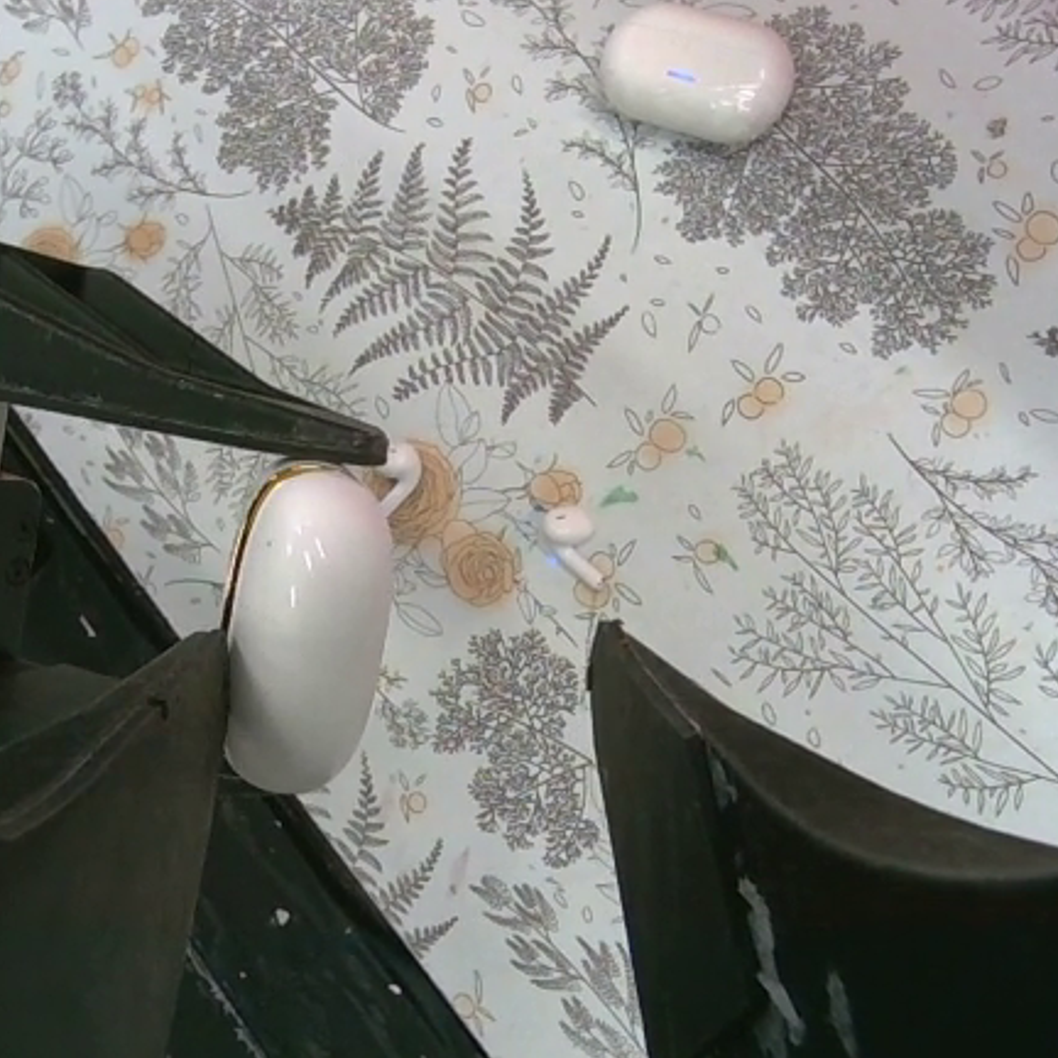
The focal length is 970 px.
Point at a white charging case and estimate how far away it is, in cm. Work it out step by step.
Location: (694, 72)
Edges: (606, 50), (789, 96)
Apparent span = sqrt((789 - 606)^2 + (96 - 50)^2) = 189 px
Physical span ≈ 6.4 cm
Distance from the camera = focal length * physical span / apparent span = 970 * 6.4 / 189 = 32.8 cm
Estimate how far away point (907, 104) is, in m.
0.319
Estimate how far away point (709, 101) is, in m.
0.321
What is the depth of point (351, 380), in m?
0.384
